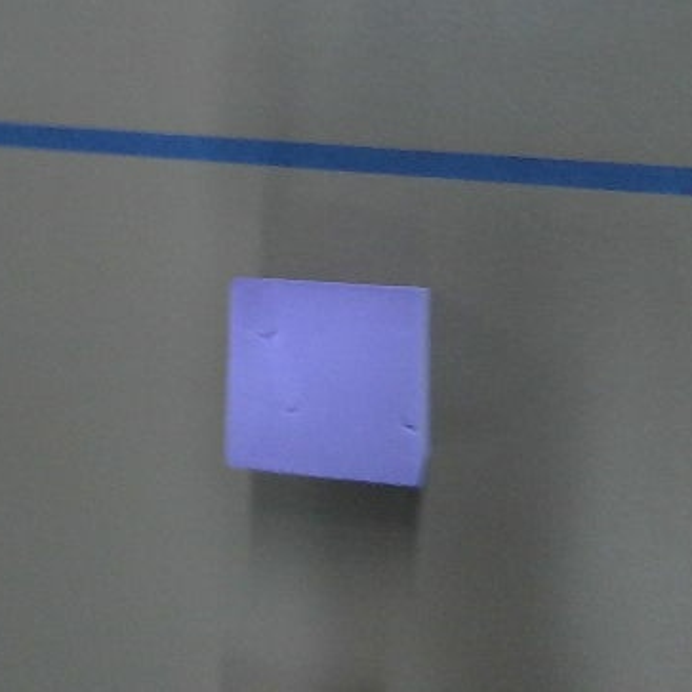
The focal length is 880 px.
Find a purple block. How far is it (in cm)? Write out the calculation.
Pixel: (326, 355)
Opposite edges: (228, 375), (427, 387)
Size in the image = √((427 - 228)² + (387 - 375)²) = 199 px
Physical size ≈ 5.6 cm
Distance = focal length × physical size / size in the image = 880 × 5.6 / 199 = 24.8 cm
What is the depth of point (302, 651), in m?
0.30
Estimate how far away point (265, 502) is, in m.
0.31
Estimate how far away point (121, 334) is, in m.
0.33
